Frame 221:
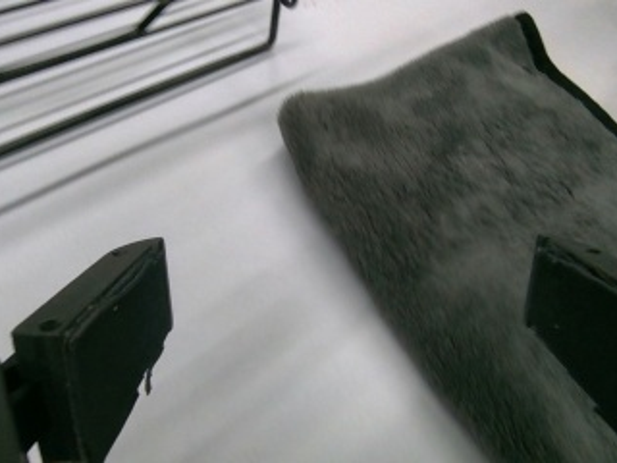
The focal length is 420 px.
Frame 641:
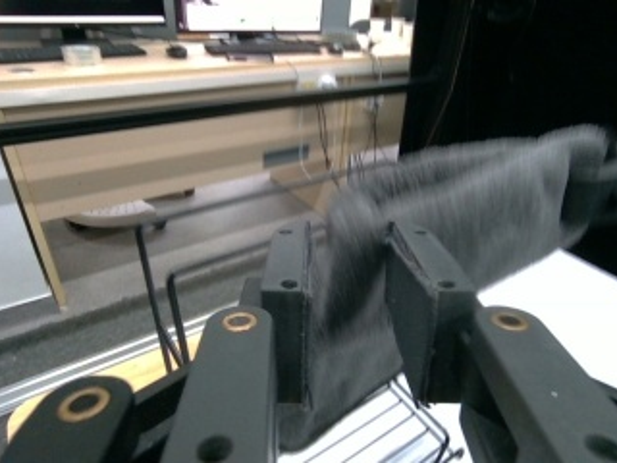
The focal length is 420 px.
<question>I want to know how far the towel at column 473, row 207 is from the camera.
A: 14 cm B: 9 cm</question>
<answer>A</answer>
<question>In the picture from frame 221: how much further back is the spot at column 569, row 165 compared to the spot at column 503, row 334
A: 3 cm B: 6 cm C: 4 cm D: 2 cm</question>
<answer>C</answer>
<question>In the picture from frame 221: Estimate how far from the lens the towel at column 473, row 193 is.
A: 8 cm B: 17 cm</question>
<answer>B</answer>
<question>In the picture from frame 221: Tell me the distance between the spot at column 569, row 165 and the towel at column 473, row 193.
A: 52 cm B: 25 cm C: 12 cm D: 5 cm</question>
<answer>D</answer>
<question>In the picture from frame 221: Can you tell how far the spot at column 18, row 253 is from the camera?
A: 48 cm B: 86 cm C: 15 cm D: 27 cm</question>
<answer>C</answer>
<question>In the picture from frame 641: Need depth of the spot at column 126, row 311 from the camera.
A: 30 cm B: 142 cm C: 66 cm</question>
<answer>B</answer>
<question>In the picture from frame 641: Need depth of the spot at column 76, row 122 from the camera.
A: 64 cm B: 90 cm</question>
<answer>B</answer>
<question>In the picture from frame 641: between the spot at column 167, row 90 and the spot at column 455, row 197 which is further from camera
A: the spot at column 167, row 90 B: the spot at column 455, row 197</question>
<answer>A</answer>
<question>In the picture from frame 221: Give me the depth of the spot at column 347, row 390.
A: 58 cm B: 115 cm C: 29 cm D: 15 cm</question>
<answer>D</answer>
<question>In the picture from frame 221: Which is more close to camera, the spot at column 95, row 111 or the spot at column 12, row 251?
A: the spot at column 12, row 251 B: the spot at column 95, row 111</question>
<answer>A</answer>
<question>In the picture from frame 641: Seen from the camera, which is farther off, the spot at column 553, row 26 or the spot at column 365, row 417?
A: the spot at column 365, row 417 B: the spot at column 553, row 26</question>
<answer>B</answer>
